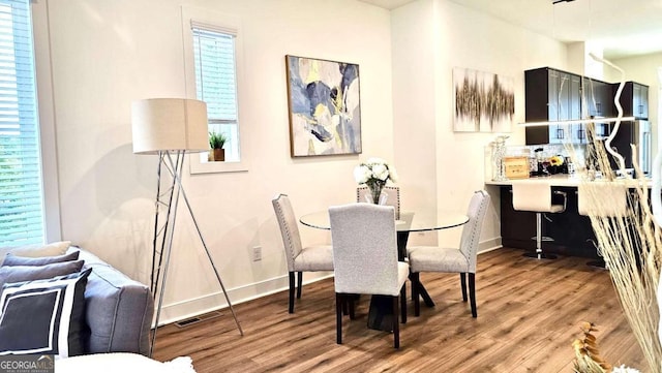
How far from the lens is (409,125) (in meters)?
5.24

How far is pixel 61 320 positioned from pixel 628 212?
2022mm

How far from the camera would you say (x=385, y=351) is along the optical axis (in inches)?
115

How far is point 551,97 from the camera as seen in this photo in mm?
6250

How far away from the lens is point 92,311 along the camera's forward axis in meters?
2.02

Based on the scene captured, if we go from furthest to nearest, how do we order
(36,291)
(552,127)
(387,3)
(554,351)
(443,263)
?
(552,127) → (387,3) → (443,263) → (554,351) → (36,291)

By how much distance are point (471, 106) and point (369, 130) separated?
1.26 metres

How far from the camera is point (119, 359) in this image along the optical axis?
72.5 inches

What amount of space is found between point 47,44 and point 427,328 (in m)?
3.14

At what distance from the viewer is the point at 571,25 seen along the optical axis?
6.28 metres

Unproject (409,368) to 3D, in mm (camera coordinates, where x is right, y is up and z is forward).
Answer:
(447, -1041, 2693)

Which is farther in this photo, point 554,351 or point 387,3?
point 387,3

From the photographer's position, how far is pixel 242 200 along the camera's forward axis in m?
4.04

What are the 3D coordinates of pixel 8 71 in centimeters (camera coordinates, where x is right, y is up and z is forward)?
(-199, 71, 292)

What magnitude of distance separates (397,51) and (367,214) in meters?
2.99

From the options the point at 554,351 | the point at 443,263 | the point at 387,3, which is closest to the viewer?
the point at 554,351

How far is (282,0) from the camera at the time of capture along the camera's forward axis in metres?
4.28

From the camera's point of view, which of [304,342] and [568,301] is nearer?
[304,342]

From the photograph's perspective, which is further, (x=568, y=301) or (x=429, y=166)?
(x=429, y=166)

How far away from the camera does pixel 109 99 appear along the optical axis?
3293mm

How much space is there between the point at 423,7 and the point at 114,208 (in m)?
3.66

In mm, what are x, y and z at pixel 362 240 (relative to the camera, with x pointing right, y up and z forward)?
(196, -335, 2934)

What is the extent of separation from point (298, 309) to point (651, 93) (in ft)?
26.6
